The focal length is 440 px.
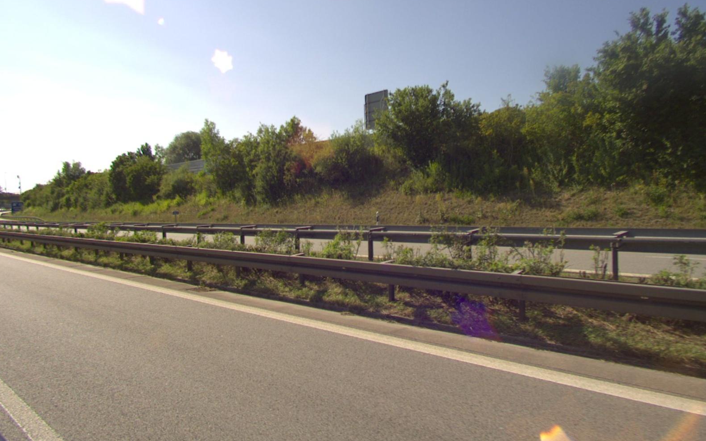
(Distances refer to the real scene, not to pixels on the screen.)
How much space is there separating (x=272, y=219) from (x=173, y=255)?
23382mm

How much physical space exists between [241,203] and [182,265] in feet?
93.1

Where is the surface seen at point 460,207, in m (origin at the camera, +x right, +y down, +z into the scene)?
(5.93, -0.69, 24.96)

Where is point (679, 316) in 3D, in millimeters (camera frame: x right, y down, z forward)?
(3106, 891, 4391)

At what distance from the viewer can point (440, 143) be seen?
27769 mm

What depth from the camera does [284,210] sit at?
35.2m

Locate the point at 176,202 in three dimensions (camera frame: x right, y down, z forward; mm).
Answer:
(-19715, -1996, 48796)

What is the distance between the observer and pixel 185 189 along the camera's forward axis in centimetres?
5064

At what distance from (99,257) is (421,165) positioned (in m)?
20.5

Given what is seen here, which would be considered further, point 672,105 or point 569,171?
point 569,171

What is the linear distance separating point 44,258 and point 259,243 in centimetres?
1236

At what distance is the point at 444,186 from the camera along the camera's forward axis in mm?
26914

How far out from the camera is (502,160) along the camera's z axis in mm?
25975

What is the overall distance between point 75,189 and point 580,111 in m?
80.4

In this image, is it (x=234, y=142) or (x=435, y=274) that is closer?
(x=435, y=274)

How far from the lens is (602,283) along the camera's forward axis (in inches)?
199

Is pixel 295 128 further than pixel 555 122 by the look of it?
Yes

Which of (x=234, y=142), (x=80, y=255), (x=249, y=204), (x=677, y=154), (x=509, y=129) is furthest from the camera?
(x=234, y=142)

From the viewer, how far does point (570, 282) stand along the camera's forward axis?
490 cm

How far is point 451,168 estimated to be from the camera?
27.4m

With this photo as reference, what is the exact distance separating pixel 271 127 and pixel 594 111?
90.4 feet

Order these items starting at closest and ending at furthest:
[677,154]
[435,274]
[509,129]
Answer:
[435,274]
[677,154]
[509,129]

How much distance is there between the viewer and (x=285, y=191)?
120ft
